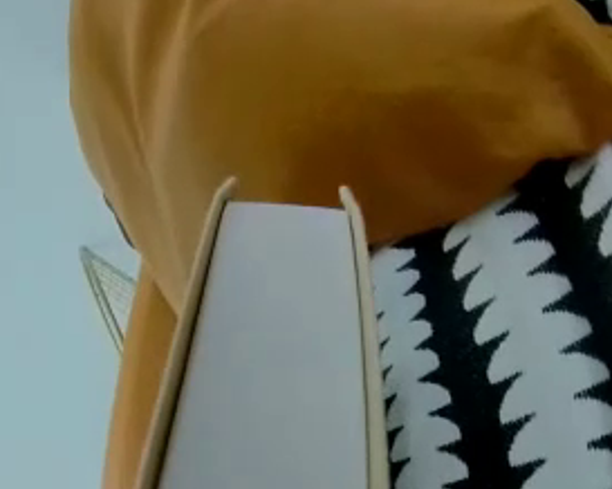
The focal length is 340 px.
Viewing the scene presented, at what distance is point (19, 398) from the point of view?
2.759ft

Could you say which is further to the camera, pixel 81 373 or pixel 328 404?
pixel 81 373

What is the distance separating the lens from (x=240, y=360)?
84 millimetres

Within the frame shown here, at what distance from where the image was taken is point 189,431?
6.8cm

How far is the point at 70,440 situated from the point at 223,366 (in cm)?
130.3

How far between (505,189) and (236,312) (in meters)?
0.116

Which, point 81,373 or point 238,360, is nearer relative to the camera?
point 238,360

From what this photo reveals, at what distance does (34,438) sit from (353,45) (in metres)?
1.411

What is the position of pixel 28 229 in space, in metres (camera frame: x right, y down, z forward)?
(-0.708, -0.075, 0.725)

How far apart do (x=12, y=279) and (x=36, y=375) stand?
35.2 cm

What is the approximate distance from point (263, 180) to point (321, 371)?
0.342 feet

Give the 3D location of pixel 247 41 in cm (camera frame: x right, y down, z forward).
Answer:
(-2.2, -8.6, 13.8)

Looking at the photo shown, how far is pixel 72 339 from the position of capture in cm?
92.0

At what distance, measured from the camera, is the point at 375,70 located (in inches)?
4.82

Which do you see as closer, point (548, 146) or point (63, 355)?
point (548, 146)

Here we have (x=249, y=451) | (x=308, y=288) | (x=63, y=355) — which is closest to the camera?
(x=249, y=451)

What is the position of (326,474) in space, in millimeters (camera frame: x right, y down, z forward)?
(6, 52, 65)

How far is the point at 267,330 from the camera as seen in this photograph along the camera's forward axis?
9.1 cm

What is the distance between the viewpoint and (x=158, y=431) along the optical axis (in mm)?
66

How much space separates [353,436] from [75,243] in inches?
36.40

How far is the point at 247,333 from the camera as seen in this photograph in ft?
0.294

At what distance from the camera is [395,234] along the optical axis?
159 mm

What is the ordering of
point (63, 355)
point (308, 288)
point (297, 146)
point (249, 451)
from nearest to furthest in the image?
point (249, 451), point (308, 288), point (297, 146), point (63, 355)
